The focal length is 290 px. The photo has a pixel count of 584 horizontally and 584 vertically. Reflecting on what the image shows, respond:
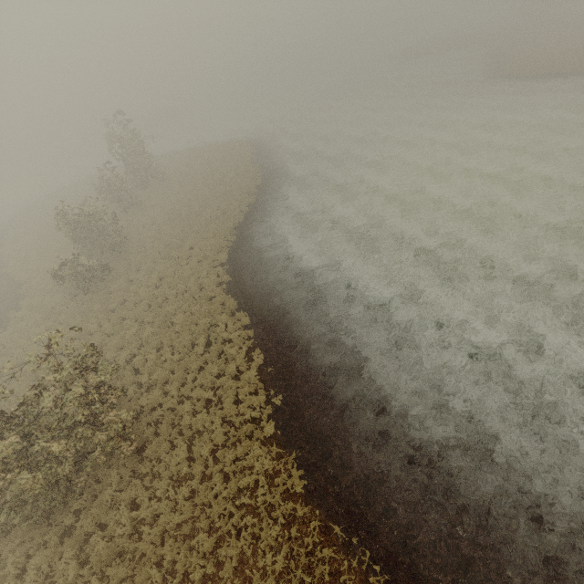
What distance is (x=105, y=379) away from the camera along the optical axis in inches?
404

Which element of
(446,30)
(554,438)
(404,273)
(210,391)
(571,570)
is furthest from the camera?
(446,30)

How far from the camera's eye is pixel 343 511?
9.24m

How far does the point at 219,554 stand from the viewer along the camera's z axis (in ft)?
29.8

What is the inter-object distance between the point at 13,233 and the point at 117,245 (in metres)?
18.3

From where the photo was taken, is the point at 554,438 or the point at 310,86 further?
the point at 310,86

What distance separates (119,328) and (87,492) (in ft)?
28.2

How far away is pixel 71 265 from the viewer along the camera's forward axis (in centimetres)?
1981

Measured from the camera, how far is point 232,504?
10008 mm

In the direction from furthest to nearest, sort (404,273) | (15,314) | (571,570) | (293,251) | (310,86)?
(310,86) > (15,314) > (293,251) > (404,273) > (571,570)

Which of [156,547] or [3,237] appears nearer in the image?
[156,547]

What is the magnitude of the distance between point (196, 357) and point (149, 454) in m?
4.68

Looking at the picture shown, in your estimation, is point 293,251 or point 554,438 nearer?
point 554,438

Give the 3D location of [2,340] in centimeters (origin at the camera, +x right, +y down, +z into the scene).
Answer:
(-1867, 315, 1881)

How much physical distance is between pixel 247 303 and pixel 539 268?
50.6ft

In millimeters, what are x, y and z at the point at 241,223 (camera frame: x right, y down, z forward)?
(-4190, -5699, 24156)

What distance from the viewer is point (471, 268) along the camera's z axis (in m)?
15.7

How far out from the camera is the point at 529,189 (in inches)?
786

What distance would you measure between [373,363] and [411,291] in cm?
492

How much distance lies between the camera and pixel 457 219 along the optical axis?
19.1 m

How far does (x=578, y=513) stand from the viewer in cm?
821
